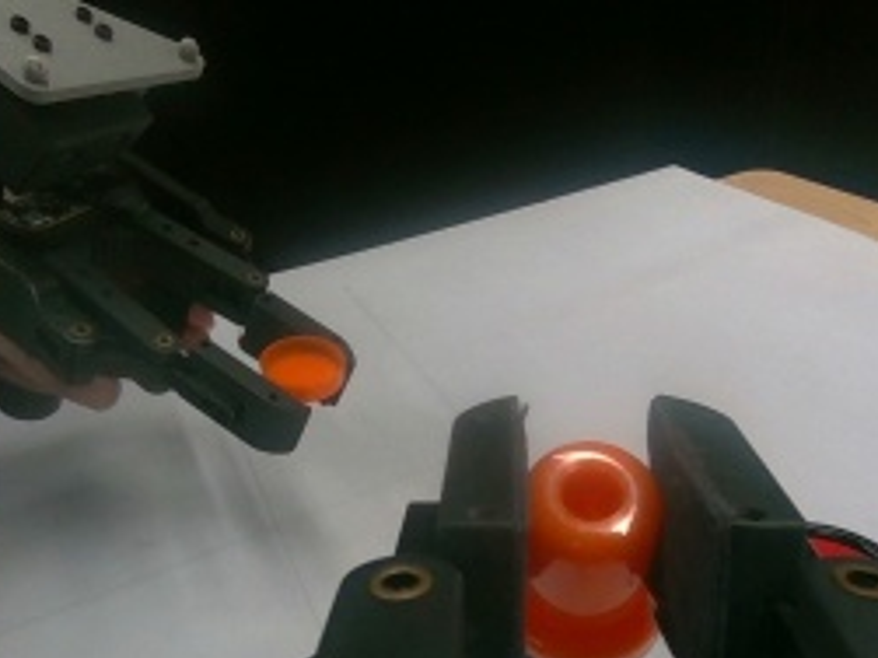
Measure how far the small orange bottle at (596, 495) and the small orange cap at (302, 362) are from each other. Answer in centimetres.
Estimated: 17.9 cm.

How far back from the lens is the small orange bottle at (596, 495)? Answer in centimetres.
Maybe 8.7 cm.

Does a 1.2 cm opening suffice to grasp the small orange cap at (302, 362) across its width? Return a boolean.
False

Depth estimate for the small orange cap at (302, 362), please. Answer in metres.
Roughly 0.245 m from the viewpoint.

